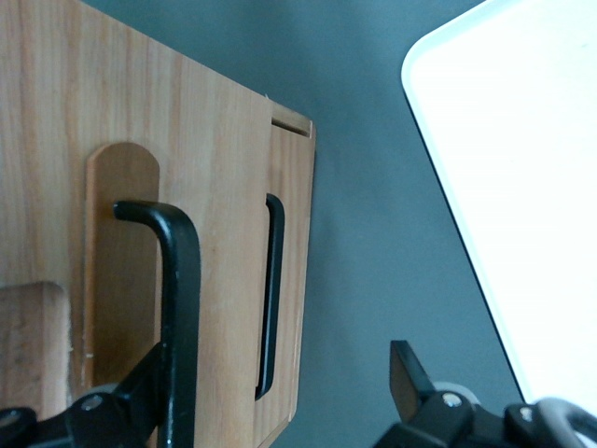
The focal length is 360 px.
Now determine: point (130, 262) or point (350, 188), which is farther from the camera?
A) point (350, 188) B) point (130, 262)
A
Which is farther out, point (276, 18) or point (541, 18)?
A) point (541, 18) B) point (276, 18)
B
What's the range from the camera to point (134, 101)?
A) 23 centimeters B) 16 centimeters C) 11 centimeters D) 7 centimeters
B
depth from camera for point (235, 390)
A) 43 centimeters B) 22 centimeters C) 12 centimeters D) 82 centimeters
B
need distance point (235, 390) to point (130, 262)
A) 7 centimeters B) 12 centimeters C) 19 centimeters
B
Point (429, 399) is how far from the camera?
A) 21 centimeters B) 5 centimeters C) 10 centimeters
C
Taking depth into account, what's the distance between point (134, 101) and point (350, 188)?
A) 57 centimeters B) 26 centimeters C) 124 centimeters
B
